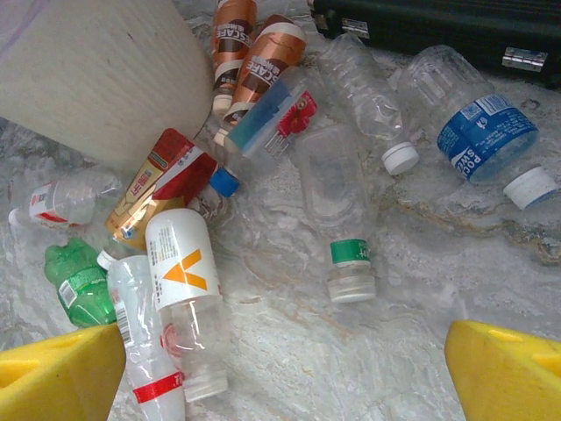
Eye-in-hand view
Which has the larger distance to the camera, the spot at [392, 49] or the spot at [116, 43]? -> spot at [392, 49]
Which has the larger distance to the camera, the spot at [245, 124] or the spot at [453, 349]? -> spot at [245, 124]
Which has the larger distance to the camera, the spot at [200, 293] or the spot at [302, 39]? -> spot at [302, 39]
Quick one: depth of the spot at [152, 32] (cm)? Just the number. -> 35.8
